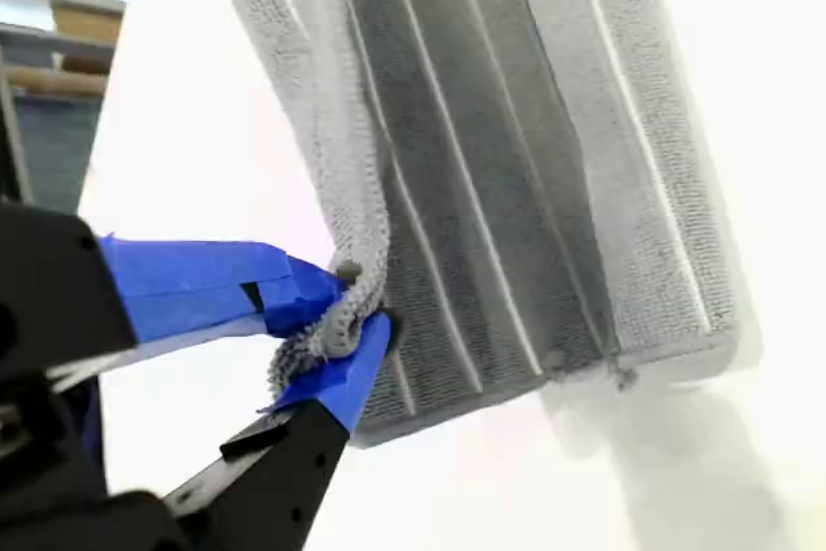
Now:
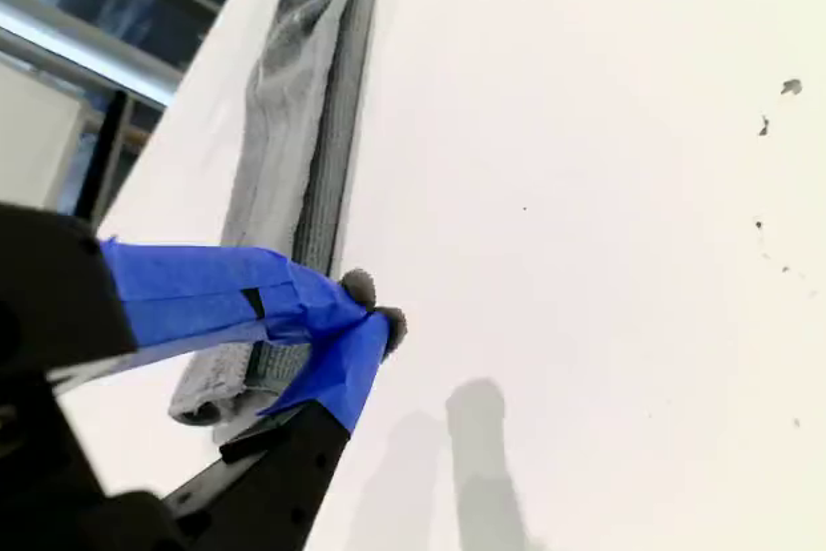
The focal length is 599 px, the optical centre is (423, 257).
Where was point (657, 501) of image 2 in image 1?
out of view
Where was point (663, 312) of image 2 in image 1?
out of view
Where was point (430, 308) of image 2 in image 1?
out of view
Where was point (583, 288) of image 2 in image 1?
out of view
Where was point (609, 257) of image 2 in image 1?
out of view
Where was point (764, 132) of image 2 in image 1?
out of view
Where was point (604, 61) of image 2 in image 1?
out of view
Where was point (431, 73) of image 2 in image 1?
out of view
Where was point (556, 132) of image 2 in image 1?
out of view
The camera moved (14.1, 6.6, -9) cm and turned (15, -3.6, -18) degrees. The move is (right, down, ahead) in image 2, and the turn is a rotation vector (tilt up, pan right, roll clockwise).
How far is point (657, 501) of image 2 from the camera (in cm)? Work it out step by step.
In image 1: out of view, so can't triangulate
Depth by eye ≈ 11.0 cm
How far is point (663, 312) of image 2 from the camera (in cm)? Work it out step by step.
In image 1: out of view, so can't triangulate
Depth by eye ≈ 12.2 cm
